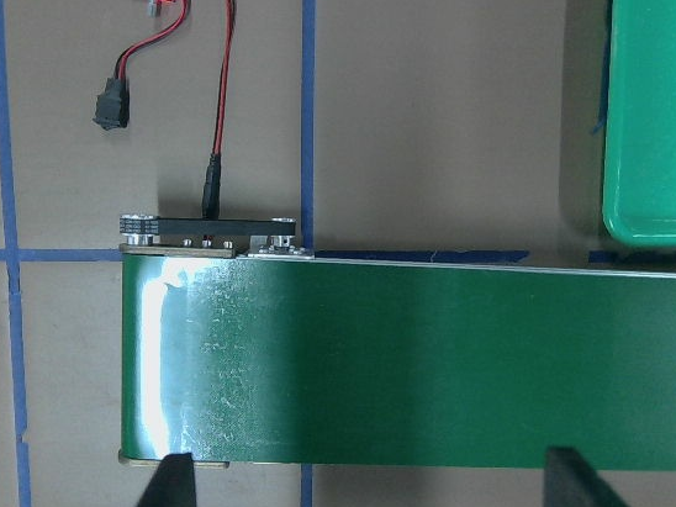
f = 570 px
Work out which of the surface at (387, 349) and the surface at (436, 247) is closer to the camera.
Closer: the surface at (387, 349)
Quick one: depth of the surface at (453, 148)?
Its depth is about 472 millimeters.
Please compute the straight-line distance between the surface at (387, 349) and the surface at (24, 96).
Roughly 345 millimeters.
What is the Euclidean distance between the surface at (453, 148) and the surface at (436, 247)?
That's roughly 82 millimeters.
how far away is the surface at (674, 253) from the camera in this shot
About 494 millimeters from the camera.
